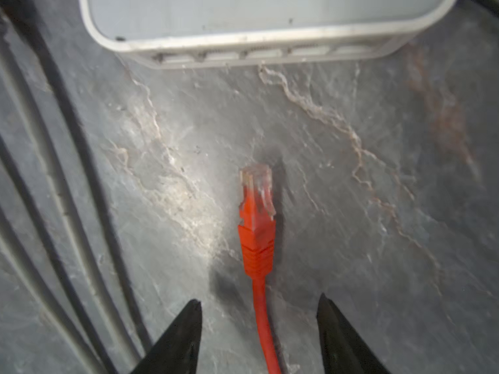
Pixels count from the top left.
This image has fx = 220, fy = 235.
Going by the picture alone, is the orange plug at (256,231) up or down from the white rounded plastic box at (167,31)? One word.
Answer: Down
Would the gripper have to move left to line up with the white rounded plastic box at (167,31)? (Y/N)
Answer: Y
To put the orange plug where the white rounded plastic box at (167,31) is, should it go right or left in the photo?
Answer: Left
